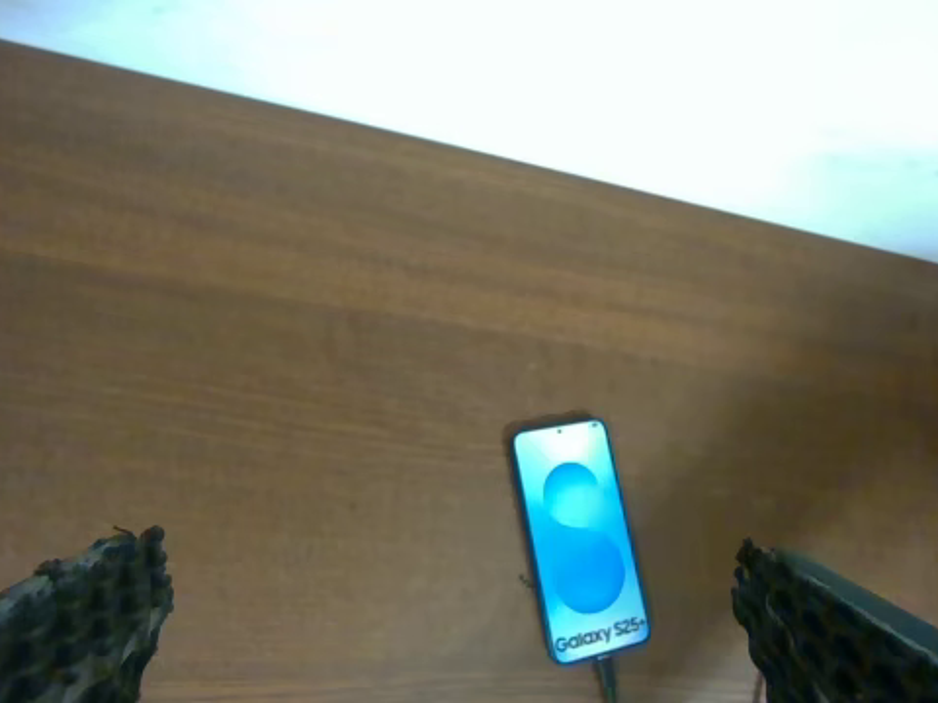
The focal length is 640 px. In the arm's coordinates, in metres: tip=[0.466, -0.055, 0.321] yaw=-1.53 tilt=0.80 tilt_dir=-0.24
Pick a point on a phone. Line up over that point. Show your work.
Phone: pixel (591, 596)
Where the gripper would land: (316, 555)
Error right in the picture ≈ 0.187 m
Error up in the picture ≈ -0.026 m
Picture right, in the arm's axes = (cos(yaw), sin(yaw)) = (cos(-1.53), sin(-1.53)) = (0.041, -0.999)
Picture up, in the arm's axes = (-sin(yaw), cos(yaw)) = (0.999, 0.041)
Move = error right × picture right + error up × picture up = 0.187 × (0.041, -0.999) + (-0.026) × (0.999, 0.041) = (-0.018, -0.188) m
New position = tip + move = (0.466, -0.055) + (-0.018, -0.188) = (0.448, -0.243) m
Distance to move = √((-0.018)² + (-0.188)²) = 0.189 m
Lined up already (within 0.02 m)? 0.189 ≥ 0.02, so no
